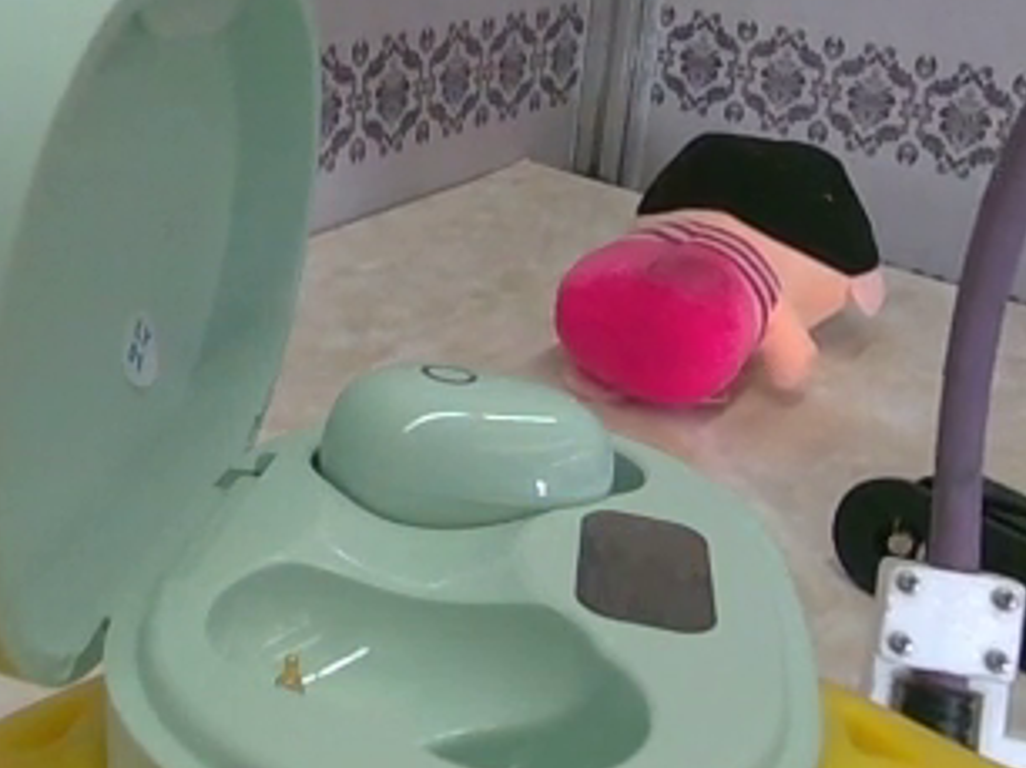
Q: After rotating this photo by 180 degrees, is the lid to the right or left of the seated earbud @ (464,444)?
A: right
Q: If a cloth were dragged sideways across the view toward the left, which would be the final one it met, the seated earbud @ (464,444) or the lid?
A: the lid
